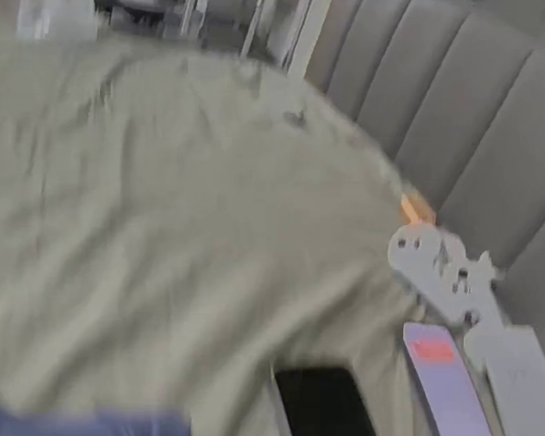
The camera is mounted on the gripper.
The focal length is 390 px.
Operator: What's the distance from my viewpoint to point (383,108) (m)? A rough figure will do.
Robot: about 0.79 meters
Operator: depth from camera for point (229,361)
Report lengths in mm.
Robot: about 261 millimeters
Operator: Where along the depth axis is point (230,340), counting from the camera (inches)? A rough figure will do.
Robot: about 11 inches
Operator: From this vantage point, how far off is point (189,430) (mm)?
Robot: about 193 millimeters
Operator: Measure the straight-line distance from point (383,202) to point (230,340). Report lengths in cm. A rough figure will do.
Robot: about 40 centimeters
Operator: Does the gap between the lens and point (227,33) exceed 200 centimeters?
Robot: yes
